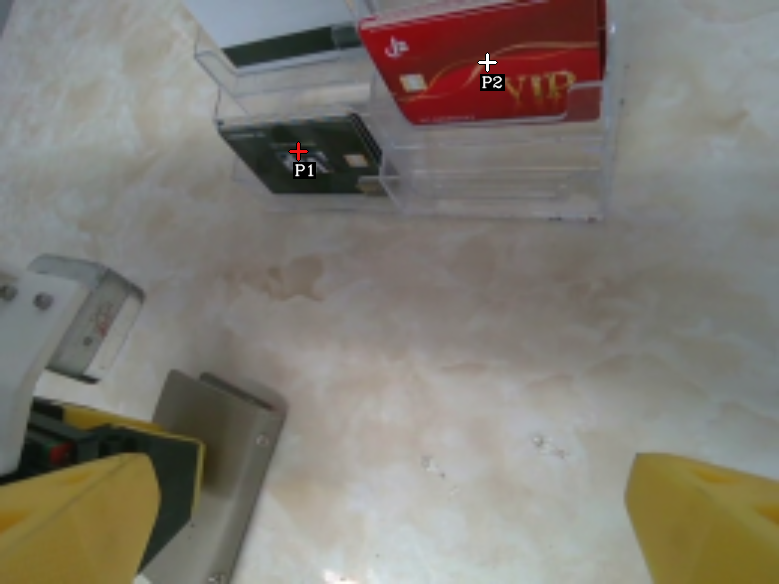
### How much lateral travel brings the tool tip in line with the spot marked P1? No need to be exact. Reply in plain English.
Roughly 2 inches to the left for the spot marked P1.

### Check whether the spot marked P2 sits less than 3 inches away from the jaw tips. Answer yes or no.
No

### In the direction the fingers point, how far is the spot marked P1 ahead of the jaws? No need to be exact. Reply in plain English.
The spot marked P1 is 7 inches ahead.

